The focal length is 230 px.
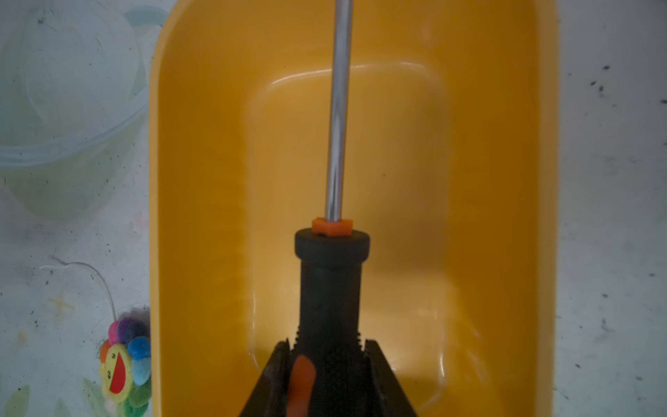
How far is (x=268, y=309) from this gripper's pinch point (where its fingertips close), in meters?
0.09

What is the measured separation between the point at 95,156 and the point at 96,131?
20mm

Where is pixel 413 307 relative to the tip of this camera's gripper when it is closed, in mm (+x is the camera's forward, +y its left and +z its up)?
(57, -56, -4)

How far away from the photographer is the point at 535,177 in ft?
0.27

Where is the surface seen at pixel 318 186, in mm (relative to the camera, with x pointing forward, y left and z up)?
(159, 7, 20)

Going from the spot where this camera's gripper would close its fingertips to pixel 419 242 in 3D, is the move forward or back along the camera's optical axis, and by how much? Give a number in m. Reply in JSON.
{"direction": "forward", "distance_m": 0.054}

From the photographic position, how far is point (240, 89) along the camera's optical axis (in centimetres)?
15.2

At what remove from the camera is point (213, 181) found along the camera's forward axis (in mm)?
145

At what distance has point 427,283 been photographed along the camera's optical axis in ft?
0.49

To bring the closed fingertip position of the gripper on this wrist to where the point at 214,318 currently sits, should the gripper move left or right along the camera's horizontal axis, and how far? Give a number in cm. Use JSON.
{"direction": "left", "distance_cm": 7.1}

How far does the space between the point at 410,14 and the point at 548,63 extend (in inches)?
2.52

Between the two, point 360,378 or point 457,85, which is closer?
point 360,378

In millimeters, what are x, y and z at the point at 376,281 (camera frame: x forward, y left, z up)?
(156, -32, -41)

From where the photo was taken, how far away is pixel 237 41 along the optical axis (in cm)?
12.7

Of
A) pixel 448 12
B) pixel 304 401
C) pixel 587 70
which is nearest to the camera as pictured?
pixel 304 401

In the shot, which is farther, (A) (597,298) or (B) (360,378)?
(A) (597,298)

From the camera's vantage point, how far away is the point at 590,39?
125mm

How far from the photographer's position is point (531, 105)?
8.1 centimetres

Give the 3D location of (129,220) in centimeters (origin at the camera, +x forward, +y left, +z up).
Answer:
(20.1, 17.2, -0.3)

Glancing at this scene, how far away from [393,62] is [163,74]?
0.410 feet

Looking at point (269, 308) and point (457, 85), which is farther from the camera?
point (269, 308)

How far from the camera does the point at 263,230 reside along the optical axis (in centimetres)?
16.9

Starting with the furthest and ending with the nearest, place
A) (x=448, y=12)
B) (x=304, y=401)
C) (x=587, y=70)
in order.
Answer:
(x=587, y=70)
(x=448, y=12)
(x=304, y=401)

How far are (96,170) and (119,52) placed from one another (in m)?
0.10

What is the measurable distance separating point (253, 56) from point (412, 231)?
13.9 centimetres

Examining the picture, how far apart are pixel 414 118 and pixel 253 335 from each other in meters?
0.18

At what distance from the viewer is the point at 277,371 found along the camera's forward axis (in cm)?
7.4
